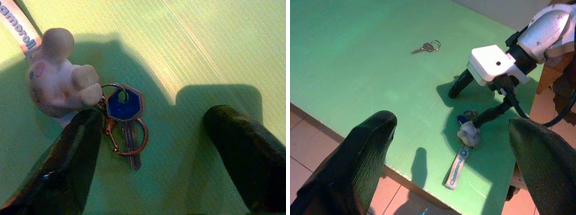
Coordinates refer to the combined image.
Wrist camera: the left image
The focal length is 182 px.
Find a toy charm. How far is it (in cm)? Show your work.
Location: (58, 80)
Opposite edges: (38, 47), (79, 109)
Apparent size = √((79 - 38)² + (109 - 47)²) = 74 px
Actual size ≈ 3.6 cm
Distance from the camera = focal length × actual size / apparent size = 182 × 3.6 / 74 = 8.9 cm
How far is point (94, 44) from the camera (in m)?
0.108
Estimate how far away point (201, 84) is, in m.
0.102
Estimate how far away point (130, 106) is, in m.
0.099
